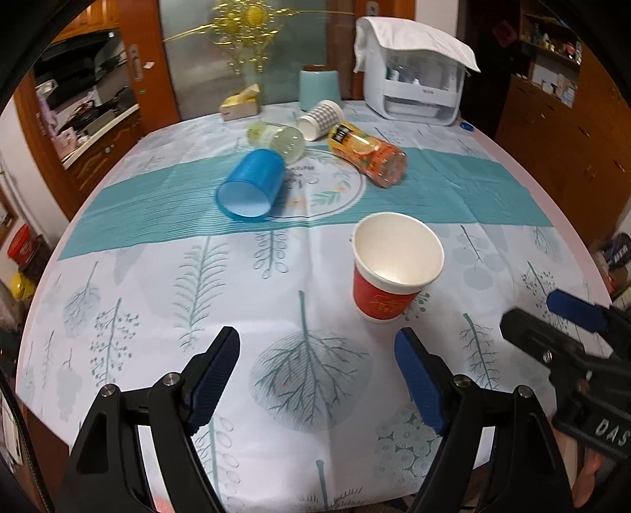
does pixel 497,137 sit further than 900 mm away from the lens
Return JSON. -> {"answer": true}
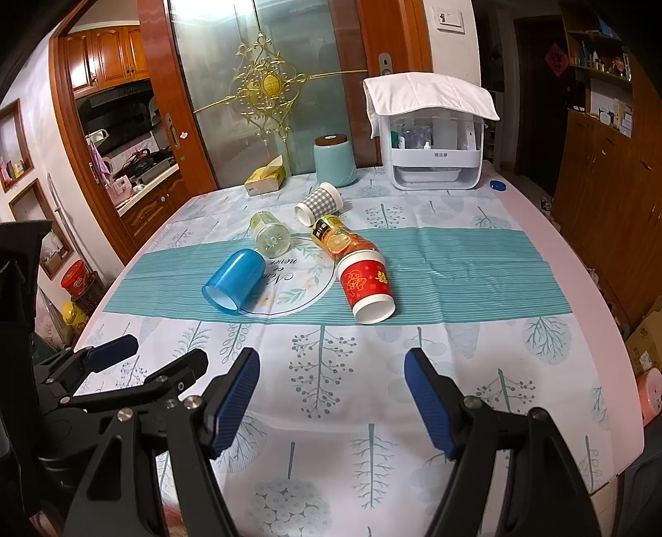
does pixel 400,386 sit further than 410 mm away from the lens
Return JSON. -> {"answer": false}
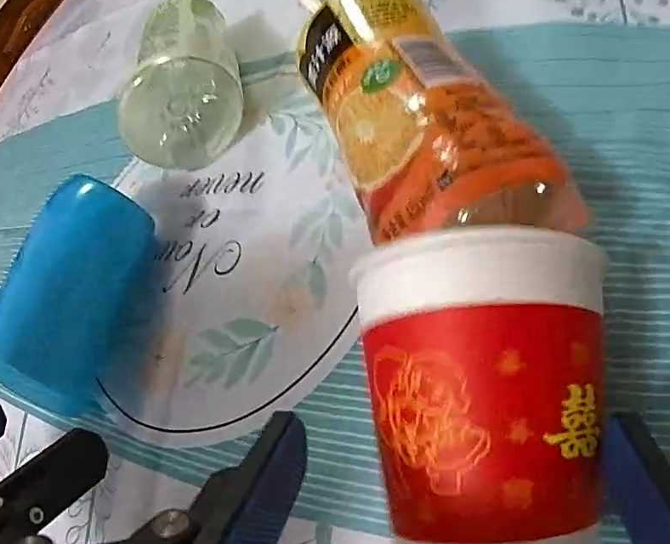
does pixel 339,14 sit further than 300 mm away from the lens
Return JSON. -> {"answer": false}
